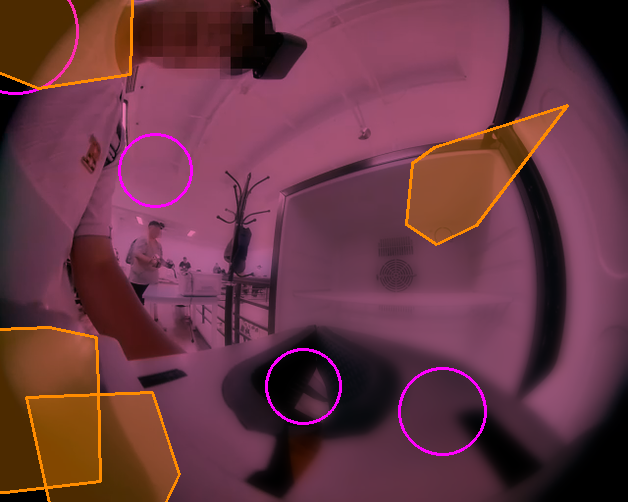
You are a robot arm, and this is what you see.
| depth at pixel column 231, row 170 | 3.58 m |
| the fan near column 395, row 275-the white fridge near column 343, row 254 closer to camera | the fan |
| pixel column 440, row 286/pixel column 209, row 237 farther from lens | pixel column 209, row 237 |
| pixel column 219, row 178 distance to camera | 3.82 m |
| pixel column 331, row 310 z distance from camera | 0.44 m |
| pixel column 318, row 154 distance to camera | 3.19 m |
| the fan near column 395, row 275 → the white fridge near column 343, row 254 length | 0.17 m |
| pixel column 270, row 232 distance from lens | 6.12 m |
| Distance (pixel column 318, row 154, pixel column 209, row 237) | 5.56 m |
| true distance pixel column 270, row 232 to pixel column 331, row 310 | 6.08 m |
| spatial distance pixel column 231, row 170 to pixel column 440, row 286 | 4.87 m |
